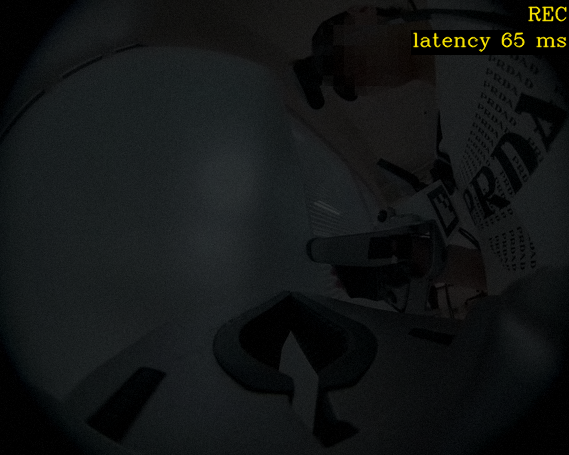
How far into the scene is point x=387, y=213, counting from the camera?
15.5 cm.

